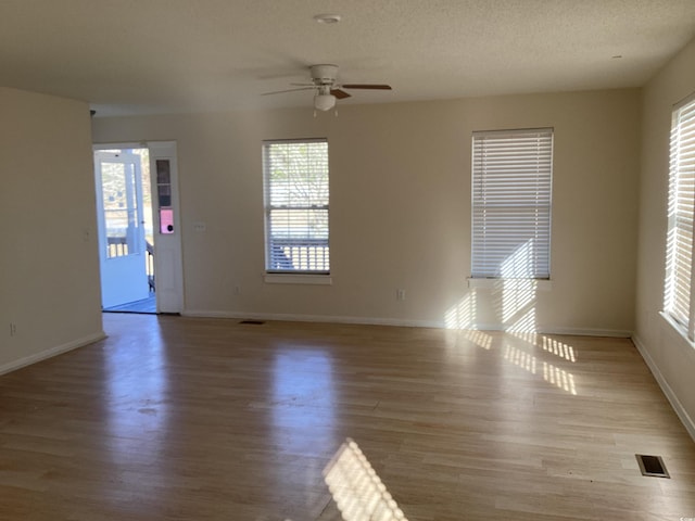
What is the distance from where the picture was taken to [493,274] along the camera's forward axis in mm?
6219

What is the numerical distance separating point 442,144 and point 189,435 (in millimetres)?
4141

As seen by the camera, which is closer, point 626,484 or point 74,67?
point 626,484

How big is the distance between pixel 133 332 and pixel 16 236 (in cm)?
183

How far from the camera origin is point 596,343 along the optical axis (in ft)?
18.5

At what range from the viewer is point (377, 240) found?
654 centimetres

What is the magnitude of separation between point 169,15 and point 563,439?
345 centimetres

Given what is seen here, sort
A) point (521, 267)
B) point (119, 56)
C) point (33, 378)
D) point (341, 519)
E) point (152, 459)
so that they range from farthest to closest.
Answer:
point (521, 267), point (33, 378), point (119, 56), point (152, 459), point (341, 519)

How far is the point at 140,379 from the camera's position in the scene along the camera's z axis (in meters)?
4.76

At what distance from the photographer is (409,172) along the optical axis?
6.34 m

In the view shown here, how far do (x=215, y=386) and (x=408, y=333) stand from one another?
2.44 m

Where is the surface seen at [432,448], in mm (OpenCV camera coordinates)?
(513, 1133, 3336)

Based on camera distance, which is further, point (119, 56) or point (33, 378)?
point (33, 378)

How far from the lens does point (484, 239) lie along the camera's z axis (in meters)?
6.22

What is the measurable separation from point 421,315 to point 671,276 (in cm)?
280

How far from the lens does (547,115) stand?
19.3 ft

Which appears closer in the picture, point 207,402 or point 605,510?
point 605,510

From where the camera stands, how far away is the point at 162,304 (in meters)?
7.42

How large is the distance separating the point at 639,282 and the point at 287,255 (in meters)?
3.97

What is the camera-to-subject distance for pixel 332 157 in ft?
21.6

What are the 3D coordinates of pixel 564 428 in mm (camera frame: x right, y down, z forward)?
(1409, 1091, 3607)

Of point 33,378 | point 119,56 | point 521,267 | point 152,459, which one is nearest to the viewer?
point 152,459

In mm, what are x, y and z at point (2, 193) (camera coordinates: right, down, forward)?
(-3060, -593, 4922)
